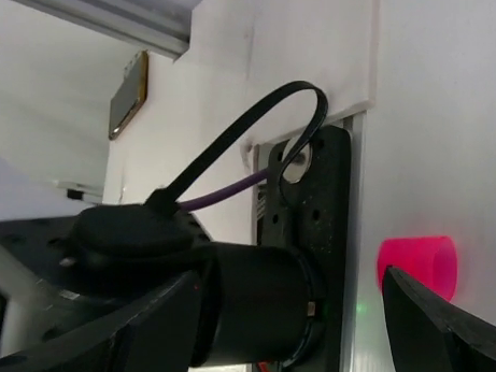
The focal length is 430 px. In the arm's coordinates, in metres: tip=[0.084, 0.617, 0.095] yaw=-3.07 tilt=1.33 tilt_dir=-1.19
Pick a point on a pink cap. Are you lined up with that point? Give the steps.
Pink cap: at (427, 258)
Spot straight below the gripper: (406, 291)
Error right in the image ≈ 0.022 m
Error up in the image ≈ 0.008 m
Image right, in the arm's axes = (cos(yaw), sin(yaw)) = (cos(-3.07), sin(-3.07)) = (-0.997, -0.072)
Image up, in the arm's axes = (-sin(yaw), cos(yaw)) = (0.072, -0.997)
Move = error right × image right + error up × image up = 0.022 × (-0.997, -0.072) + 0.008 × (0.072, -0.997) = (-0.021, -0.010) m
Goal = tip + move = (0.084, 0.617) + (-0.021, -0.010) = (0.063, 0.607) m
Distance to move = √((-0.021)² + (-0.010)²) = 0.023 m
Lined up (within 0.02 m)? 0.023 ≥ 0.02, so no
